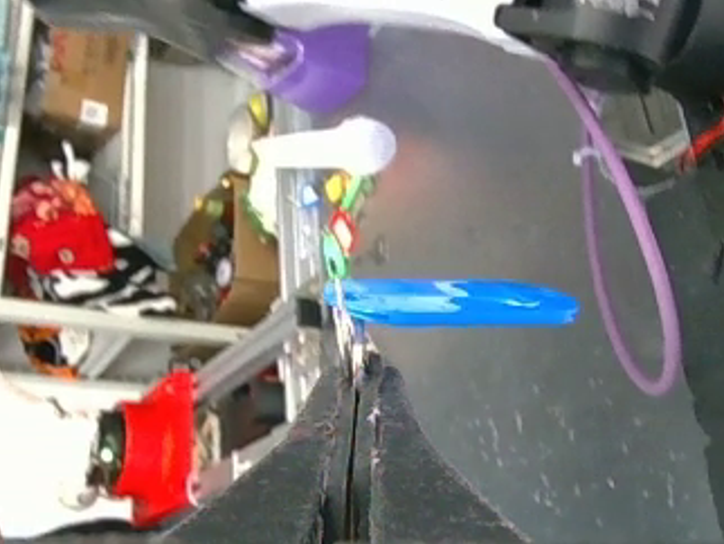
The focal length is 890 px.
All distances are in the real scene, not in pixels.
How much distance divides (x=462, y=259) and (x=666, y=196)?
0.635 feet

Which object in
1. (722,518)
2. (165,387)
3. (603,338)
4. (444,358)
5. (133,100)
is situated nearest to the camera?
(722,518)

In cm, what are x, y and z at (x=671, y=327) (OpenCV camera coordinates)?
(13.5, 2.4, 38.0)

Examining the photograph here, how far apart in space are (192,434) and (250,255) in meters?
1.181

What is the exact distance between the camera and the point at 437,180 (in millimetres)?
699

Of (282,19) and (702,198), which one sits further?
(282,19)

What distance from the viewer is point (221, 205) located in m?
2.294

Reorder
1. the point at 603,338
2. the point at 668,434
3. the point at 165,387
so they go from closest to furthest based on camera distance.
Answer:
the point at 668,434, the point at 603,338, the point at 165,387

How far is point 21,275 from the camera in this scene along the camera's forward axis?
2.066 m

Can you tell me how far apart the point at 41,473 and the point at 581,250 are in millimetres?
718

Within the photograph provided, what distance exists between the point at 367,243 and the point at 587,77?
1.255ft

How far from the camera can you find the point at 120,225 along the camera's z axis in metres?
2.116

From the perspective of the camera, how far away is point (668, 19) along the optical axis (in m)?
0.379

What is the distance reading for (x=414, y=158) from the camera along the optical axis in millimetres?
734

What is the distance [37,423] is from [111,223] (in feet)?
3.917

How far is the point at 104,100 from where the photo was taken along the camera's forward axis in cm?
226.3

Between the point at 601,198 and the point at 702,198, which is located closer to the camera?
the point at 702,198

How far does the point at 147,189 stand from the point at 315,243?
5.857 feet

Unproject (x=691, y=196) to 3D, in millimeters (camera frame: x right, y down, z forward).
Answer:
(182, -42, 479)

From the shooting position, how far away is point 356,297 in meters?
0.141

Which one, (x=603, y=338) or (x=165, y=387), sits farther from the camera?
(x=165, y=387)

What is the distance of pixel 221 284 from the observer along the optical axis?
2218mm

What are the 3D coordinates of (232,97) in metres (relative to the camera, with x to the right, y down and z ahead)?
(-0.420, -0.570, 2.905)
